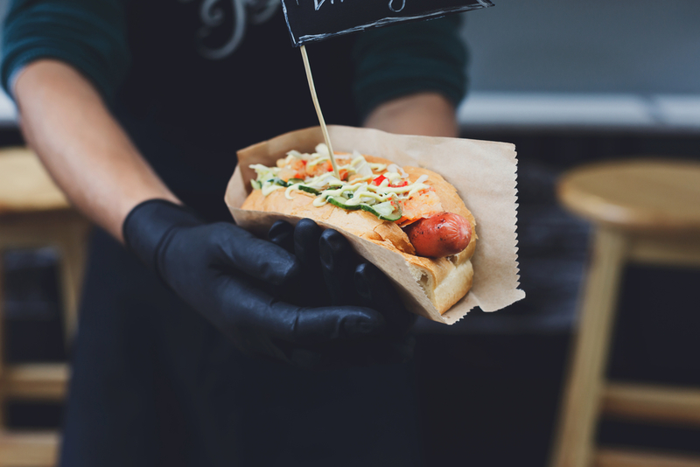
Do you know how wide the bread bun is? In cm, please. Answer in JSON.
Answer: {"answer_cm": 5.7}
